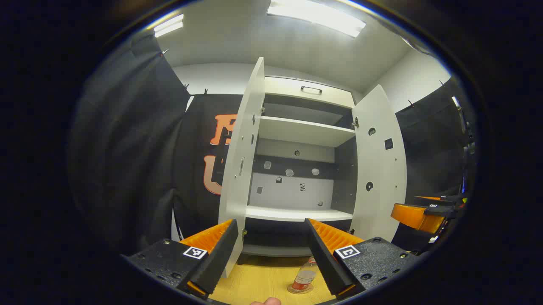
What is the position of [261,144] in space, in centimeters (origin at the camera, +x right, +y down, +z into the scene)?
(-5.4, -6.8, 81.4)

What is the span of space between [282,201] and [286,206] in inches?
1.83

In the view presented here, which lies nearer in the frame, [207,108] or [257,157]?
[257,157]

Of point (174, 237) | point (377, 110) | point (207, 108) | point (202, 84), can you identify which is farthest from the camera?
point (202, 84)

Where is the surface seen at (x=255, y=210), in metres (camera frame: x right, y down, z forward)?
(-0.070, 0.297, 0.585)

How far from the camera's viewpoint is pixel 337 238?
0.08 meters

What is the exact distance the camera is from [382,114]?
365 millimetres

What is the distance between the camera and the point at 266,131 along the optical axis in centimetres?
71.5

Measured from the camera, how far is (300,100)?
0.63 meters

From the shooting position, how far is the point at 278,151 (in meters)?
0.81

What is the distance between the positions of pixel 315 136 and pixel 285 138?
0.605ft

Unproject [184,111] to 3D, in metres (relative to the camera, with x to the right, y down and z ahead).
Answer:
(-0.751, -0.428, 0.961)

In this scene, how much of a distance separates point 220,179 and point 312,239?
90.1 cm

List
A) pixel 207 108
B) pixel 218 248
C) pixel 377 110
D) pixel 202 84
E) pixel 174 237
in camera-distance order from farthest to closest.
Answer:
pixel 202 84 → pixel 207 108 → pixel 174 237 → pixel 377 110 → pixel 218 248

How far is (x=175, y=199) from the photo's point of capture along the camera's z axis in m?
0.74

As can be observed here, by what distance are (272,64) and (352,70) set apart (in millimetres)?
1376

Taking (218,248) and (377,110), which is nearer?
(218,248)

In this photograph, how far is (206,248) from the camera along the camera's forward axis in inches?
2.89

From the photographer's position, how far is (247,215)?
47.2 cm

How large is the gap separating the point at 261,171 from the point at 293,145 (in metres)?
0.26

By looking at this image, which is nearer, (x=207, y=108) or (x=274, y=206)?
(x=274, y=206)

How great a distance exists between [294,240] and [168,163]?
3.204 ft

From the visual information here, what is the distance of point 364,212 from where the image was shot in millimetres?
397
